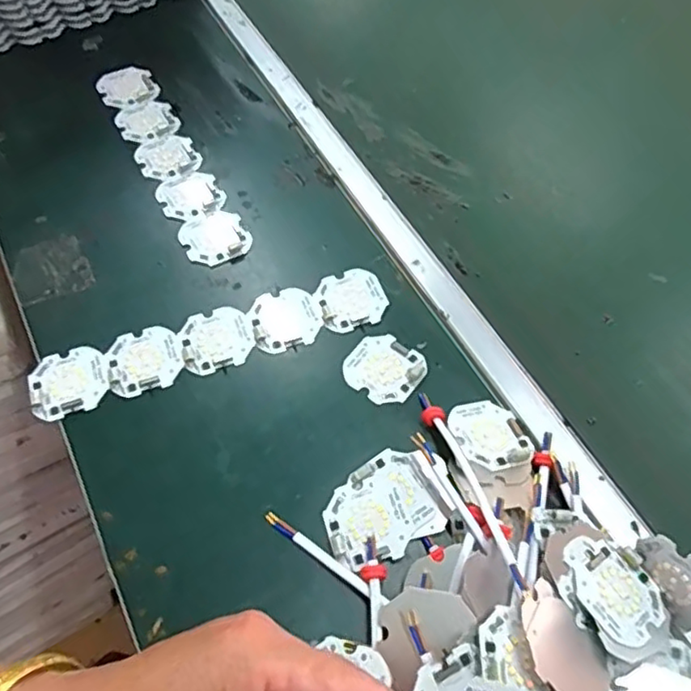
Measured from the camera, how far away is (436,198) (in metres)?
0.509

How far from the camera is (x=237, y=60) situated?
58.2cm

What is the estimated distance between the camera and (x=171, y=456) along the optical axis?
0.384 metres

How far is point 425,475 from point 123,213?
29.6 centimetres

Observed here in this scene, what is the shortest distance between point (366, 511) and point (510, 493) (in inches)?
3.22

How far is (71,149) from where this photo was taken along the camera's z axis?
521 millimetres

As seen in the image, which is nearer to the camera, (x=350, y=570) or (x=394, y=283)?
(x=350, y=570)

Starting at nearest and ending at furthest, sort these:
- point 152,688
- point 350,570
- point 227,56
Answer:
point 152,688 → point 350,570 → point 227,56

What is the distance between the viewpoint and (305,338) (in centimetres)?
42.9

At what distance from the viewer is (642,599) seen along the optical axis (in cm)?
33.1

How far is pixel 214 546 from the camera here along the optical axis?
1.178 feet

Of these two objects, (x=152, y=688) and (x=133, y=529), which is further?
(x=133, y=529)

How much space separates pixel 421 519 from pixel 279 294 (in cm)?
18.1

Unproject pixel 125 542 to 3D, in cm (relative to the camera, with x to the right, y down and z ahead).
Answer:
(-12.3, 11.0, 35.8)

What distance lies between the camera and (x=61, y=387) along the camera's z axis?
15.93 inches

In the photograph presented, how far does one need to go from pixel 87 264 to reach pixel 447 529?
0.306 m

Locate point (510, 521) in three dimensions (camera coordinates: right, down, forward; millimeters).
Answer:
(90, 96, 350)

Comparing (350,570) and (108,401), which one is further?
(108,401)

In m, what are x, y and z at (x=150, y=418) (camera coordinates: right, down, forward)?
(-0.121, 0.046, 0.398)

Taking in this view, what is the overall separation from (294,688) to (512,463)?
0.205m

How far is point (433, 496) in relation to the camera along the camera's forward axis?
1.200ft

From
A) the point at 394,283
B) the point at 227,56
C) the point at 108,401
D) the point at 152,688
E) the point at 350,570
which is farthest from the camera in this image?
the point at 227,56

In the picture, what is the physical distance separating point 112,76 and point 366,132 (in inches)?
9.00
